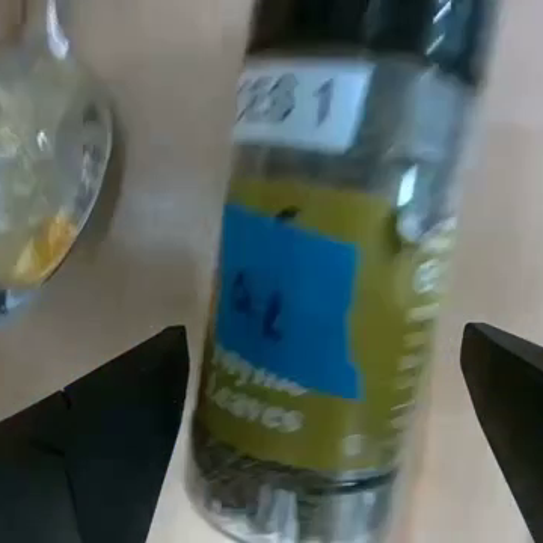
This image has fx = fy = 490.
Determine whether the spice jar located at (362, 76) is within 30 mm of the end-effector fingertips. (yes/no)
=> no
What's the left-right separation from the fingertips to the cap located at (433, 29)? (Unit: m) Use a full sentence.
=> Centering the tool tip on the cap located at (433, 29) calls for a sideways translation of 0.01 m right.
